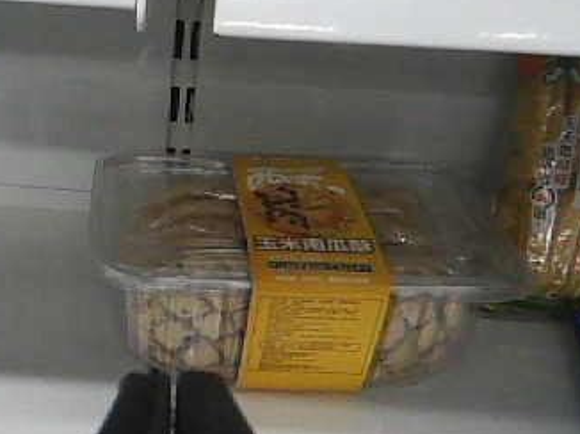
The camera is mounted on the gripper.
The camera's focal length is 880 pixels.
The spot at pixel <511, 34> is 27.5 centimetres above the shelf.
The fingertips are 25.5 centimetres off the shelf.
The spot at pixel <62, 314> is 0.0 centimetres above the shelf.
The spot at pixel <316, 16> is 27.7 centimetres above the shelf.
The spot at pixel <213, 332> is 4.6 centimetres above the shelf.
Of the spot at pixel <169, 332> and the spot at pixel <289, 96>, the spot at pixel <169, 332> is lower.
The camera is 34.0 centimetres above the shelf.
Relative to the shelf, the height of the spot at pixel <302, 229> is 9.5 centimetres.
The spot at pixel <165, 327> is 4.3 centimetres above the shelf.
